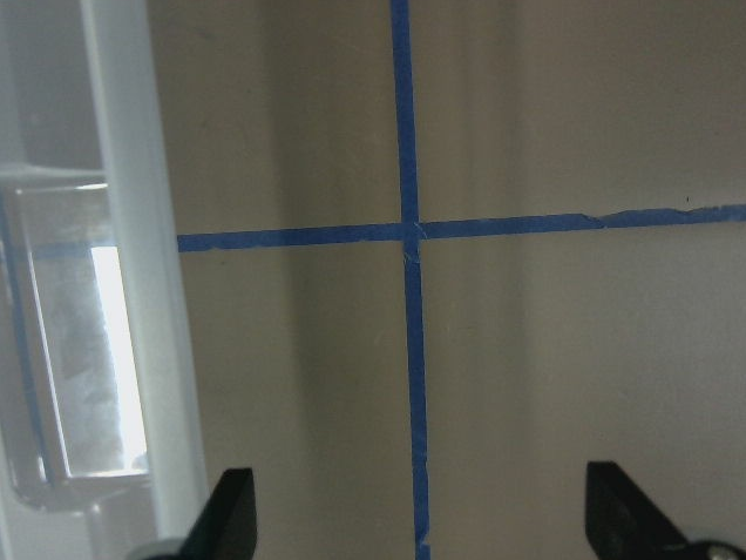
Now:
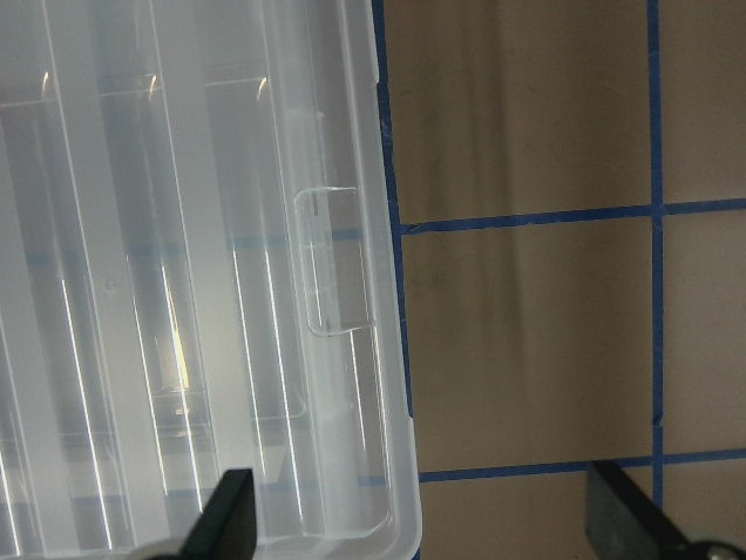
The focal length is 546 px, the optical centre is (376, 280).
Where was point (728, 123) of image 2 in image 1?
[518, 99]
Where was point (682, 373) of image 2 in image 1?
[456, 470]
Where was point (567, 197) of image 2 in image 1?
[271, 209]
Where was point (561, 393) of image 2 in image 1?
[279, 498]
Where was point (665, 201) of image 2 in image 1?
[421, 218]
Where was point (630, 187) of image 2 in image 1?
[368, 195]
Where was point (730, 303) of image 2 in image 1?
[524, 370]
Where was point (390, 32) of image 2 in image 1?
out of view
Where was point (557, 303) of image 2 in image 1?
[266, 368]
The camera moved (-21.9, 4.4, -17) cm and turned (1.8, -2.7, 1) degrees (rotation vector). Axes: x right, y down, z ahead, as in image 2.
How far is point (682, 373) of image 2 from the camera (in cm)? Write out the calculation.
Same point in image 1: (456, 470)
Lens distortion: small
Without the rotation = (456, 470) rotated by (-1.8, 2.7, -1) degrees = (487, 489)
Disparity in x = 487 − 682 = -195 px
Pixels from centre = 487 − 376 = 111 px
Depth = (focal length × move right − pixels from centre × move ahead) ÷ disparity = (546 × (-21.9) − 111 × (-17)) ÷ (-195) = (-11957.4 − (-1887)) ÷ (-195) = -10070.4 ÷ (-195) = 51.6 cm
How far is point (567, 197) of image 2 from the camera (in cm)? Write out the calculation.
Same point in image 1: (271, 209)
Lens distortion: small
Without the rotation = (271, 209) rotated by (-1.8, 2.7, -1) degrees = (297, 228)
Disparity in x = 297 − 567 = -270 px
Pixels from centre = 297 − 376 = -79 px
Depth = (focal length × move right − pixels from centre × move ahead) ÷ disparity = (546 × (-21.9) − (-79) × (-17)) ÷ (-270) = (-11957.4 − 1343) ÷ (-270) = -13300.4 ÷ (-270) = 49.3 cm
